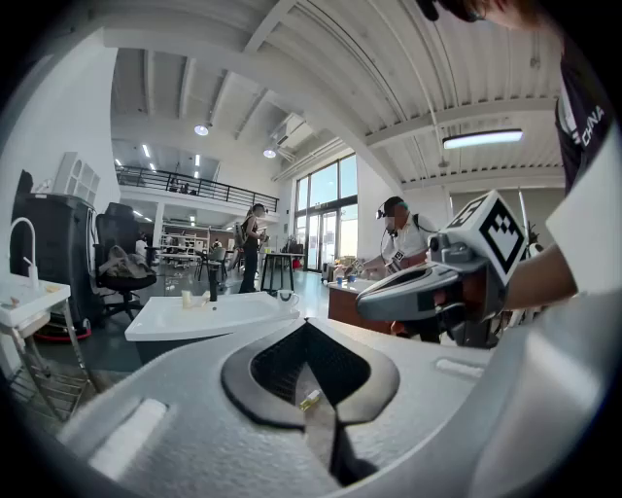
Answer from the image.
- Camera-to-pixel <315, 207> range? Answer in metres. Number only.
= 5.84
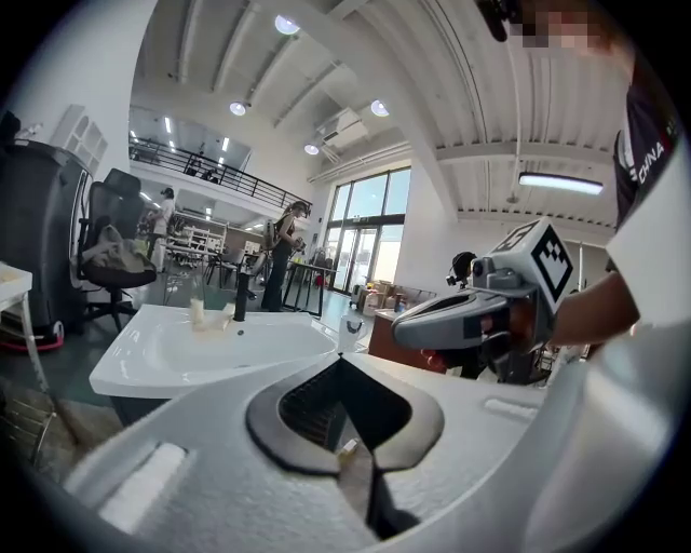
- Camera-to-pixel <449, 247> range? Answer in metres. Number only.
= 3.16
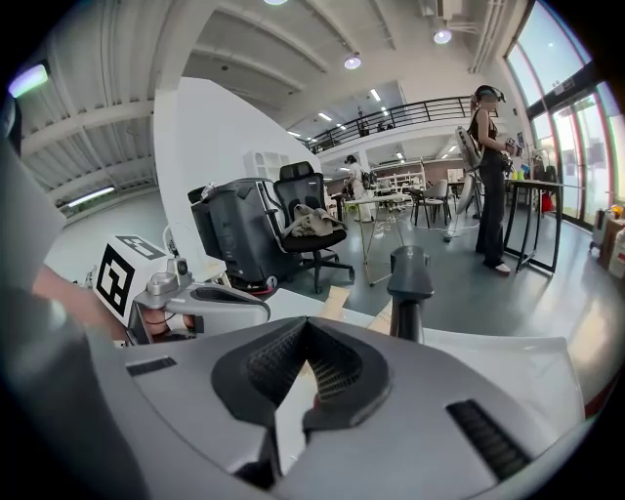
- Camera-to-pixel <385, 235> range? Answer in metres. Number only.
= 2.17
